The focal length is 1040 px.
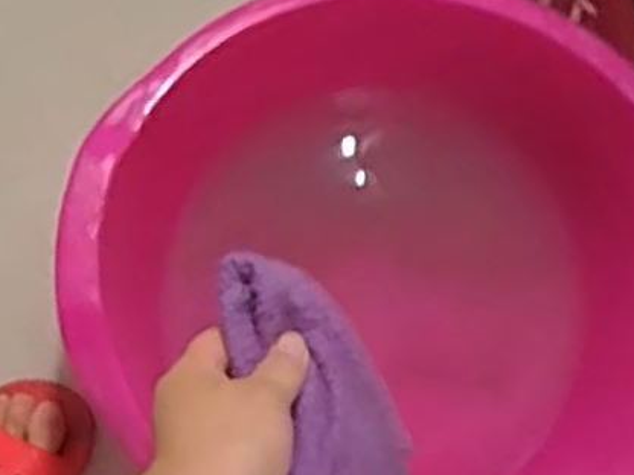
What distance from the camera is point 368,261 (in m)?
0.836

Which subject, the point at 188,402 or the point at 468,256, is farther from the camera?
the point at 468,256

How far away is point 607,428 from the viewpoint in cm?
75.6

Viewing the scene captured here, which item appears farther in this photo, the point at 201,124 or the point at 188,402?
the point at 201,124

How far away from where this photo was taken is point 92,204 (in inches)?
24.10

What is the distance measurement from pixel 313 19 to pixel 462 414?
313mm

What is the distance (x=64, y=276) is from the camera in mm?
607

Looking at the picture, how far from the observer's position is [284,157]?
31.19 inches

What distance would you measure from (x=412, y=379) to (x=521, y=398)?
0.081m

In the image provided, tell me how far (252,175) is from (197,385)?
366mm

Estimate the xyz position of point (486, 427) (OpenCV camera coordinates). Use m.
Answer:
(0.121, 0.138, 0.792)

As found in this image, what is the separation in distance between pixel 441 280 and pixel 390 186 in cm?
8.2

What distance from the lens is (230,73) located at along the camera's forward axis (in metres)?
0.709

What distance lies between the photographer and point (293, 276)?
19.58 inches

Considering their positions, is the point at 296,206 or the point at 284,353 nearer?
the point at 284,353

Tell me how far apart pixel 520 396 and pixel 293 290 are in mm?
347

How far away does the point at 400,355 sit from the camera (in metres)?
0.824

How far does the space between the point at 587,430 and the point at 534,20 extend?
284 millimetres

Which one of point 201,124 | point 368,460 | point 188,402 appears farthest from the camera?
point 201,124

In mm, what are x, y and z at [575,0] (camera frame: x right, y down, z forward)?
(190, -178, 817)

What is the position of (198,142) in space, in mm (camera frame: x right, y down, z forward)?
(-83, -67, 728)

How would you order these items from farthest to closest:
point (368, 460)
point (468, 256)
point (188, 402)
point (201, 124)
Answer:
point (468, 256)
point (201, 124)
point (368, 460)
point (188, 402)

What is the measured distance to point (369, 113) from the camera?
30.87 inches
